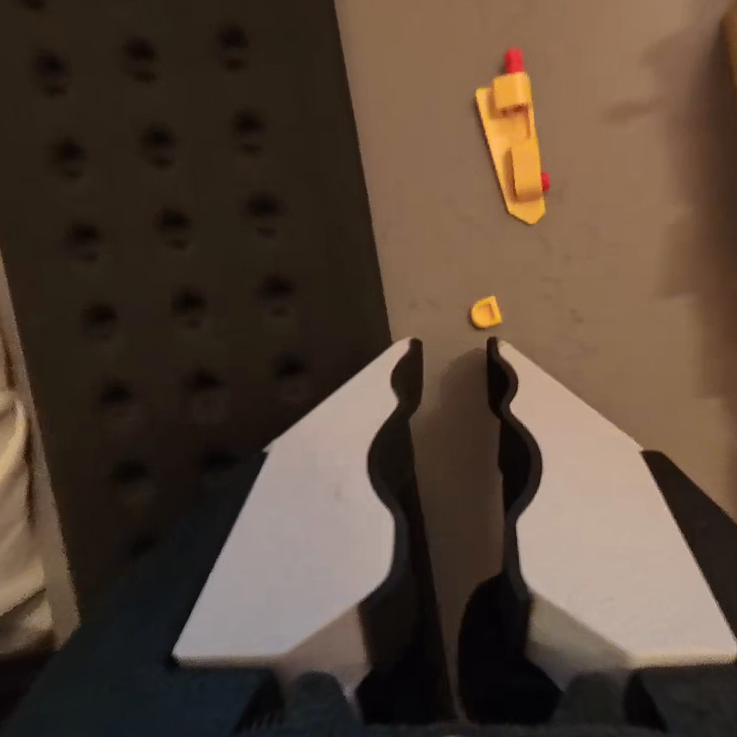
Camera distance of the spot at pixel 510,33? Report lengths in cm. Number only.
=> 15.1
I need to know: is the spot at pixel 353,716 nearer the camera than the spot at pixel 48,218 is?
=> yes
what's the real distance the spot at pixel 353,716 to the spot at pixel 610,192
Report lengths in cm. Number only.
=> 14.2
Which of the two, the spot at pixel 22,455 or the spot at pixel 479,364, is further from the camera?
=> spot at pixel 22,455
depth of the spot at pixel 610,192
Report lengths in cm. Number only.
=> 14.5
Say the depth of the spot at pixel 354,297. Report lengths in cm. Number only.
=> 15.4
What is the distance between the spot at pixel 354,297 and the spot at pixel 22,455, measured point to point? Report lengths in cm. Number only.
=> 12.0
